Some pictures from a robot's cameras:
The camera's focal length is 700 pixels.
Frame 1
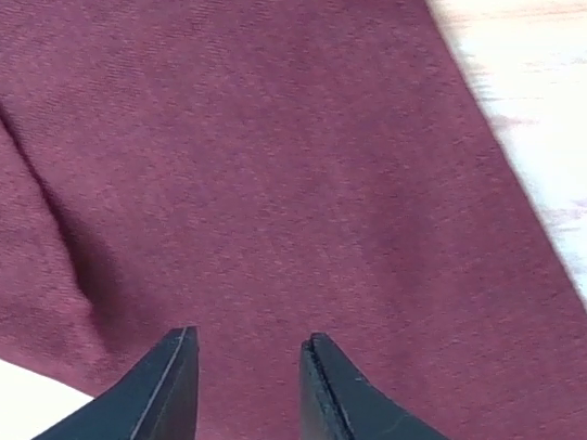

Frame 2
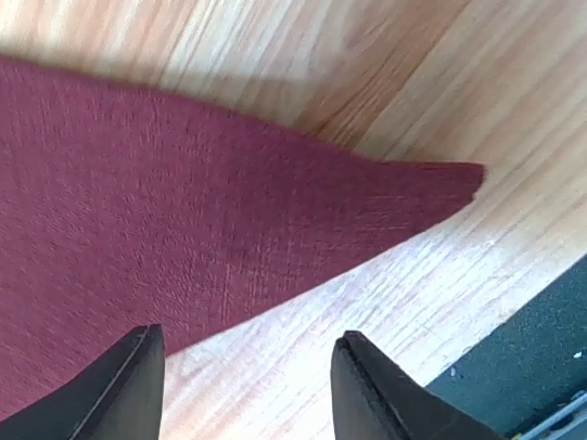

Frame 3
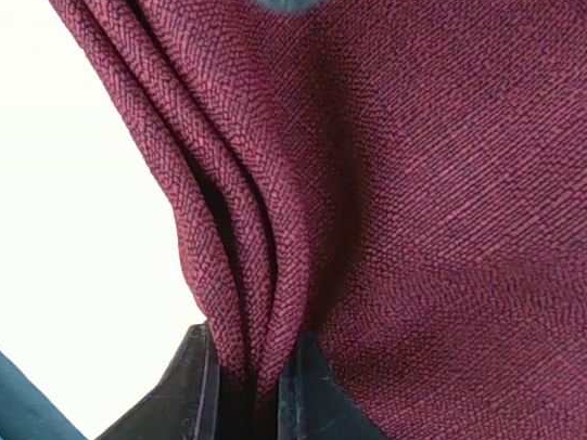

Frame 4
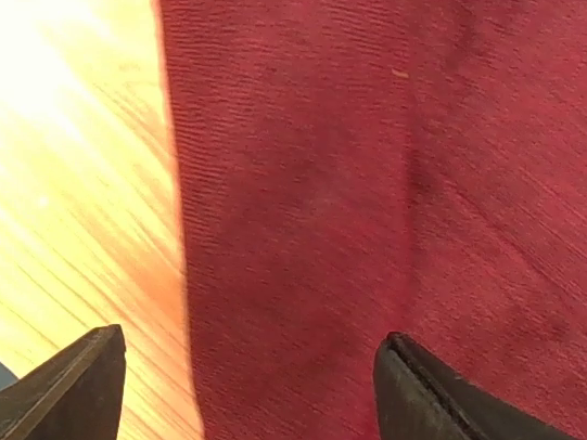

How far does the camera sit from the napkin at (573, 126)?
7.4 inches.
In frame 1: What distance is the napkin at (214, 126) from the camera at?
9.1 inches.
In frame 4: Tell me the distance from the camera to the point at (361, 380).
7.6 inches.
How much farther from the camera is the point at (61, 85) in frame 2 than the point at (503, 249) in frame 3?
1.8 inches.
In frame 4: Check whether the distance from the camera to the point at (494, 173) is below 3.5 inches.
No.
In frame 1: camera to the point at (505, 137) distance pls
8.5 inches.
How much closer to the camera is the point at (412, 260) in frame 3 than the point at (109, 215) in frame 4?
1.3 inches.
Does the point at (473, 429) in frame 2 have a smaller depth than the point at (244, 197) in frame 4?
Yes.
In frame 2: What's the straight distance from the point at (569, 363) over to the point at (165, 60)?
5.3 inches.
